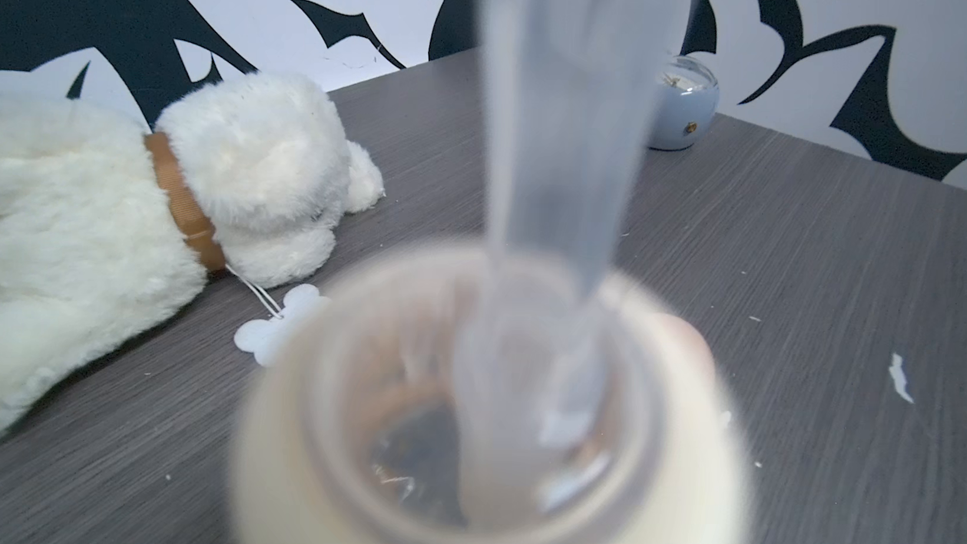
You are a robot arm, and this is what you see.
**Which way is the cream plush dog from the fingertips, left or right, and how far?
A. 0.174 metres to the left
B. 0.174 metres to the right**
A

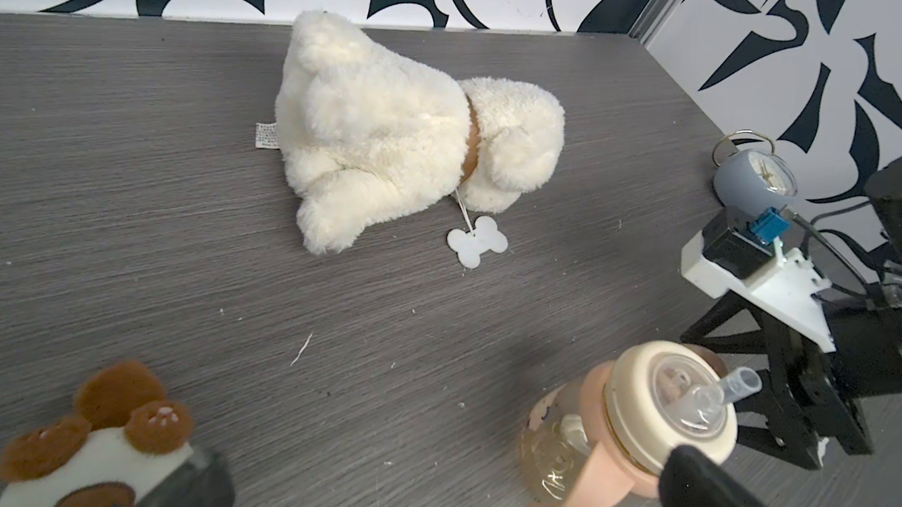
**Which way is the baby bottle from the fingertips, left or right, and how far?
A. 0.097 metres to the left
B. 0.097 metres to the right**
B

